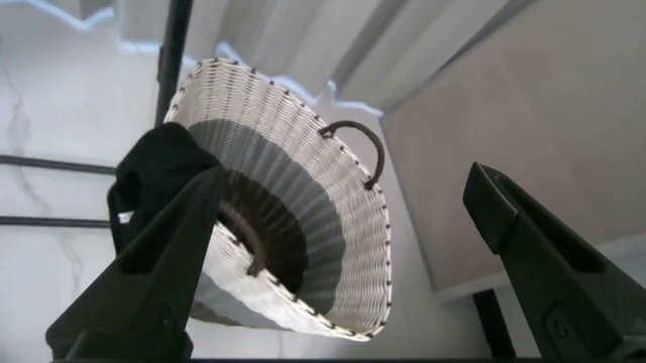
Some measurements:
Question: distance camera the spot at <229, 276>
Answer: 47.2 centimeters

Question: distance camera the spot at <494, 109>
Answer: 107.8 centimeters

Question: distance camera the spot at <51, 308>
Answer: 64.1 centimeters

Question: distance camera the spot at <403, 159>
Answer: 134.8 centimeters

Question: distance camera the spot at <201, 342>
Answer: 73.9 centimeters

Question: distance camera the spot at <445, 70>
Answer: 123.6 centimeters

